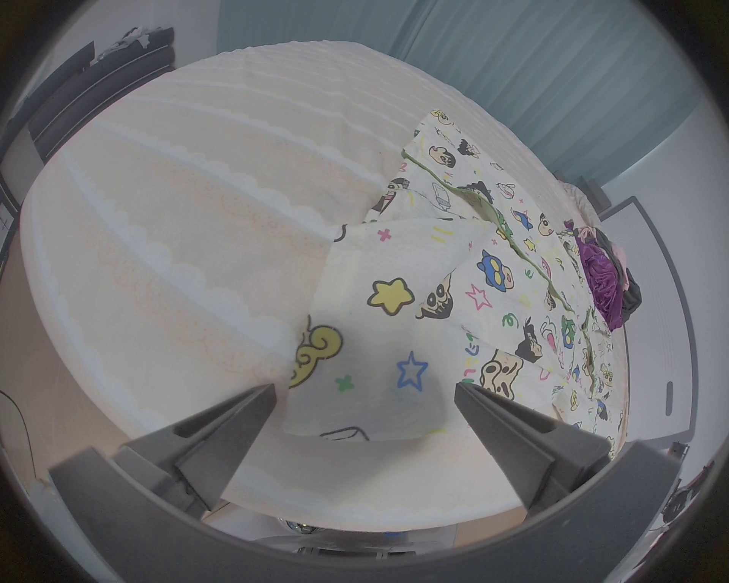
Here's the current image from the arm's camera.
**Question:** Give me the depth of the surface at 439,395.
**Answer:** around 104 millimetres

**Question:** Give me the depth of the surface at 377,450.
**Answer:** around 88 millimetres

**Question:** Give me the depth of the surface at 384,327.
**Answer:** around 105 millimetres

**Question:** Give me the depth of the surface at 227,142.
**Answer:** around 124 millimetres

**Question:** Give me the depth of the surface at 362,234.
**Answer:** around 110 millimetres

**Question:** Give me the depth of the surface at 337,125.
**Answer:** around 175 millimetres

